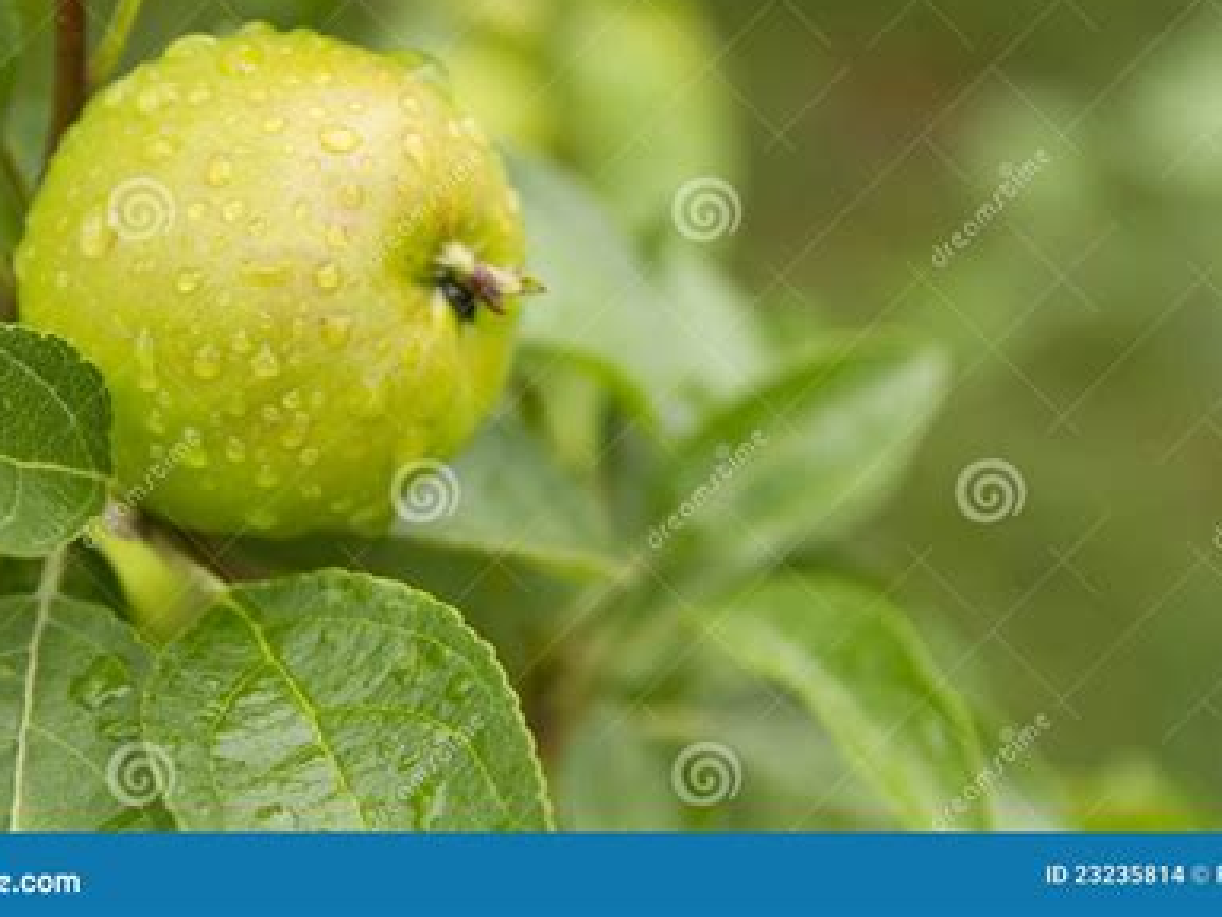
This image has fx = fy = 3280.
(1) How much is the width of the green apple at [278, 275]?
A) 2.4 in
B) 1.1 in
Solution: A)
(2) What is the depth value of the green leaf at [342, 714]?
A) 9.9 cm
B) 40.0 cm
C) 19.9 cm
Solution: B)
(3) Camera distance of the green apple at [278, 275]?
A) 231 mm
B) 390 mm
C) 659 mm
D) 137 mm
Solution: B)
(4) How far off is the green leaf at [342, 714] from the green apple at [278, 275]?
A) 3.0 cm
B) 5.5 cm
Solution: B)
